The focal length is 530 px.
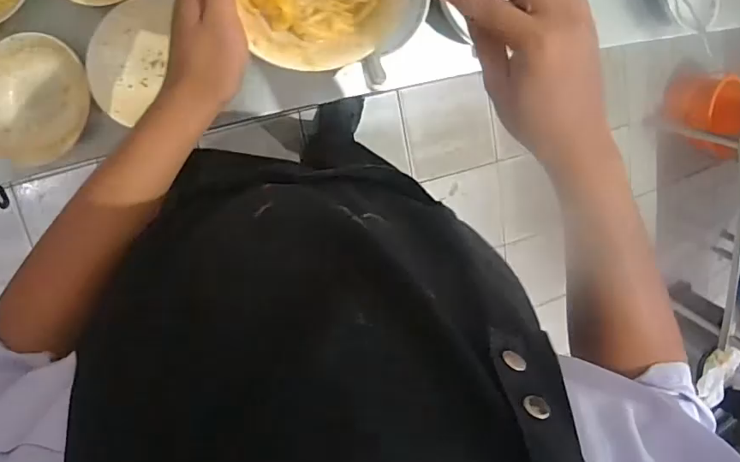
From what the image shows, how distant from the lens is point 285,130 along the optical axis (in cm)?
144.2

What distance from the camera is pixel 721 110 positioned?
5.245 feet

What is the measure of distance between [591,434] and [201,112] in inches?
13.13

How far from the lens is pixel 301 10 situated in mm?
393

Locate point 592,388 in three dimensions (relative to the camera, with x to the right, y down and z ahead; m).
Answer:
(0.126, 0.091, 0.271)

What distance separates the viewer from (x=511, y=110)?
35.0 centimetres

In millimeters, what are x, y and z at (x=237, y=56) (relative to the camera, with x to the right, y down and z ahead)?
(-95, -127, 359)

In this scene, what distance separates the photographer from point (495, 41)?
322 millimetres

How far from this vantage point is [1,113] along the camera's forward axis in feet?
1.654

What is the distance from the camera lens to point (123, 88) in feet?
1.842

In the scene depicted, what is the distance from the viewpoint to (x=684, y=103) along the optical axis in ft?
5.889

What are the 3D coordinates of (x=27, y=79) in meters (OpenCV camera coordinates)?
(-0.409, -0.175, 0.516)

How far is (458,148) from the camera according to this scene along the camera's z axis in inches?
63.59
